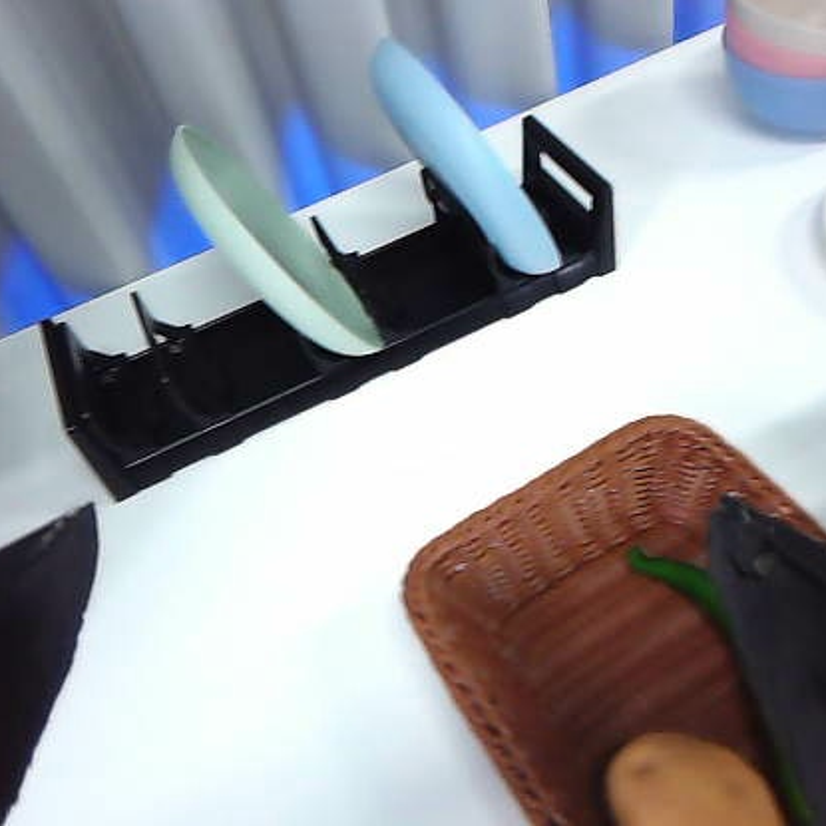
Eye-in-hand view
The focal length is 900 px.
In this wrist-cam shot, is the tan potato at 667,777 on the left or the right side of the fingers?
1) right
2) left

1

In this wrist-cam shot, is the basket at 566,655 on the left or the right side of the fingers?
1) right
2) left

1

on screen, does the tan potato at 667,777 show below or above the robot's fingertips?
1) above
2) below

2

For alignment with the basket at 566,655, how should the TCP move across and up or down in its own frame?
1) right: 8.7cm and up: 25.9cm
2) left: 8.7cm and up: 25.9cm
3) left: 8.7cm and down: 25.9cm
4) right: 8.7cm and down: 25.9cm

4

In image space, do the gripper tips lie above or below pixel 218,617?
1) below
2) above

2

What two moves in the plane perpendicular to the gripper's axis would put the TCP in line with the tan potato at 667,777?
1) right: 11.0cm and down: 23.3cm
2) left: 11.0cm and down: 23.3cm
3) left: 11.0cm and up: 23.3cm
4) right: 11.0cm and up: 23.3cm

1

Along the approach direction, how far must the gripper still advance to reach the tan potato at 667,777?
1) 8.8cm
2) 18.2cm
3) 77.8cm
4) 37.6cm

2

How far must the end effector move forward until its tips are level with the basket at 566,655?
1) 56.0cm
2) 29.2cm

2

